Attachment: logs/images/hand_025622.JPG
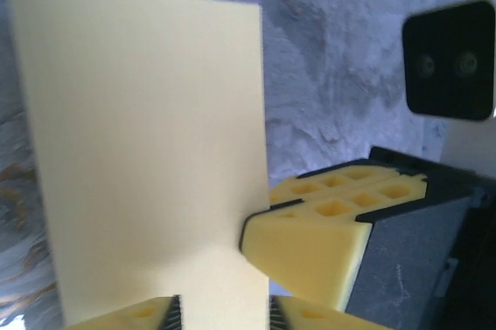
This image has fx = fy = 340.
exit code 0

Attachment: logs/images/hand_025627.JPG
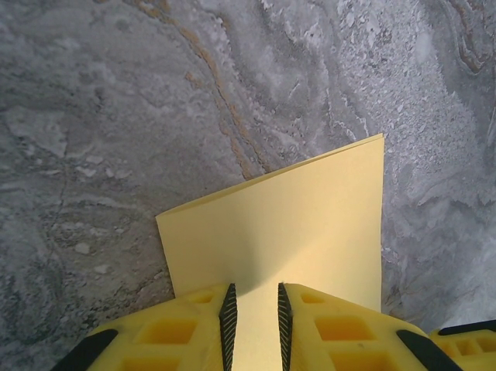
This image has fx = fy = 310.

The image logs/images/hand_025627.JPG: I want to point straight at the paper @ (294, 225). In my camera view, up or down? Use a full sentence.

To be aimed dead at the paper @ (294, 225), I should move in my camera view up.

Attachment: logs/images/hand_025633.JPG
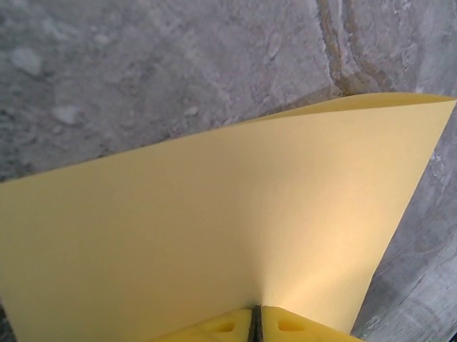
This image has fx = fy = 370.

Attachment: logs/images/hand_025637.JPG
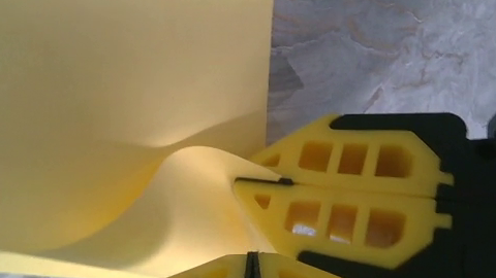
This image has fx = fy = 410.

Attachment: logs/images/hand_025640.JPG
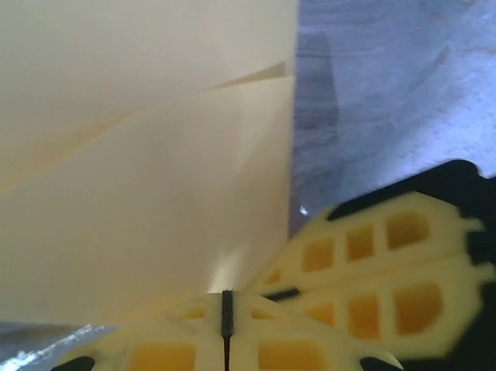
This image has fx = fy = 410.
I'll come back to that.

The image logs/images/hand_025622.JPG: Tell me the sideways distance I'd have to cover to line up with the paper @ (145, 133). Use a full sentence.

To be in line with the paper @ (145, 133), the fingertips should slide 0.024 m left.

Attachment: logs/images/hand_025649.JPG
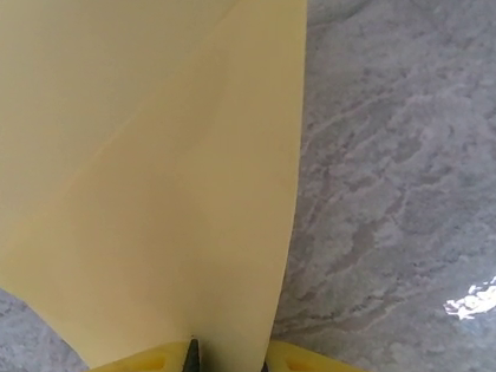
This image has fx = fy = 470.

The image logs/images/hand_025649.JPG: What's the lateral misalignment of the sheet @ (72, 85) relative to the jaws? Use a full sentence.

Centering the tool tip on the sheet @ (72, 85) calls for a sideways translation of 0.032 m left.

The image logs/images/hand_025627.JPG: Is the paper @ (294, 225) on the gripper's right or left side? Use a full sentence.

In the photo, the paper @ (294, 225) is found to the right of the gripper.

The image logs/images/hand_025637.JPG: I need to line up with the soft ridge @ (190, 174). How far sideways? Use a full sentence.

Centering the tool tip on the soft ridge @ (190, 174) calls for a sideways translation of 0.019 m left.

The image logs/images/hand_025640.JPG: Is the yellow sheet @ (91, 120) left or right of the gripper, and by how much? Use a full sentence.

The arm's lateral step to align the jaws with the yellow sheet @ (91, 120) is 0.024 m left.

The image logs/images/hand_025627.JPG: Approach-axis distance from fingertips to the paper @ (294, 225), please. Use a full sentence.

Along the gripper's pointing direction, the paper @ (294, 225) lies ahead of the fingertips by 0.019 m.

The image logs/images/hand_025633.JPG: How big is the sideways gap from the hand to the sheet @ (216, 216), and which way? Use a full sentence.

Measured left/right from the fingertips, the sheet @ (216, 216) sits 0.007 m left.

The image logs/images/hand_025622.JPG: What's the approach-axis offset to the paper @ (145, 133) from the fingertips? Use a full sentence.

Ignoring sideways offset, the paper @ (145, 133) is ahead of the fingertips along the gripper's pointing direction by 0.029 m.

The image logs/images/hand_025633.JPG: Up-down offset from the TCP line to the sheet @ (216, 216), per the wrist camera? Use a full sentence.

In the gripper frame, the vertical correction needed to align with the sheet @ (216, 216) is 0.039 m up.

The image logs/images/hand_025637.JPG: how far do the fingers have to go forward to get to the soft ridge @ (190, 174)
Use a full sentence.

Measured along the approach axis, the fingertips are short of the soft ridge @ (190, 174) by 0.038 m.

